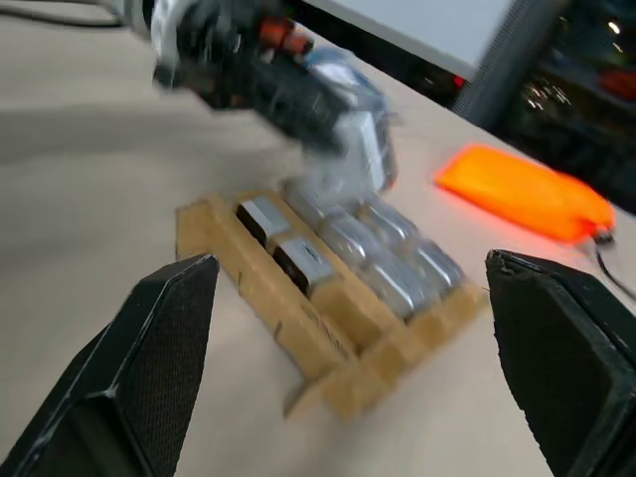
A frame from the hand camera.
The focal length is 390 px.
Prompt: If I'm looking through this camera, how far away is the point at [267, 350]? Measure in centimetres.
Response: 25.4 cm

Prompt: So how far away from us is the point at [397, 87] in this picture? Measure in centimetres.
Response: 70.1 cm

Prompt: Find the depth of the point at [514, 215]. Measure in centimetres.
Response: 42.9 cm

